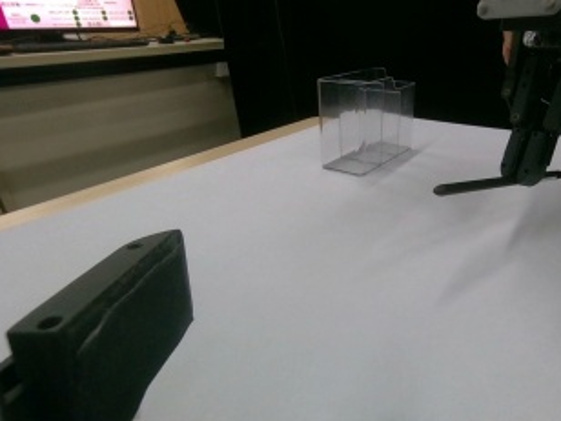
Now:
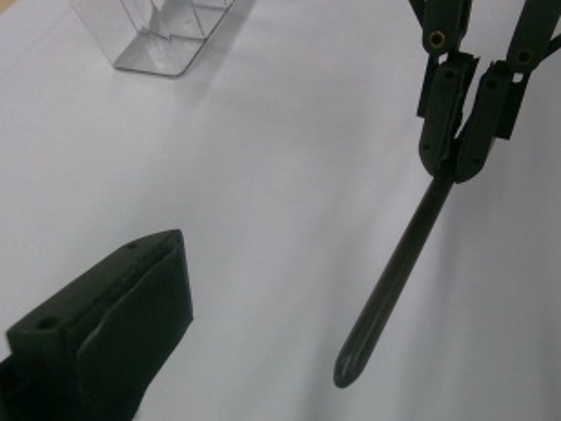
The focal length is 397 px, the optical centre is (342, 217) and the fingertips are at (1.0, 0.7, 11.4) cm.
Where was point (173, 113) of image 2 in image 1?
[352, 191]
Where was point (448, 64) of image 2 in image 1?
[519, 128]
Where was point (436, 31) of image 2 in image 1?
[515, 113]
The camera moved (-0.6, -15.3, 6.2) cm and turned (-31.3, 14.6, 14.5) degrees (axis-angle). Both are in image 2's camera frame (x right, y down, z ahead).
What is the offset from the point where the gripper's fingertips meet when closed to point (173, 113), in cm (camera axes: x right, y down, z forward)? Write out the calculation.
Same point in image 1: (352, 191)
Lens distortion: small
With the camera's turn undone = (352, 191) rotated by (31.3, -14.6, -14.5) degrees = (196, -52)
Shift in y = -52 - 113 = -165 px
Pixels from centre = -52 - 217 = -269 px
Depth = (focal length × move down - pixels from centre × move ahead) / shift = (397 × (-15.3) - (-269) × 6.2) / (-165) = (-6074.1 - (-1667.8)) / (-165) = -4406.3 / (-165) = 26.7 cm
Right of the camera = (x - centre x) × depth / focal length = (173 - 342) × 26.7 / 397 = -11.4 cm
Down from the camera = (y - centre y) × depth / focal length = (113 - 217) × 26.7 / 397 = -7.0 cm
From the fingertips = (right, down, depth) - fingertips = (-11.4, -7.0, 26.7) - (1.0, 0.7, 11.4) = (-12.4, -7.7, 15.3) cm
Between the fingers? no
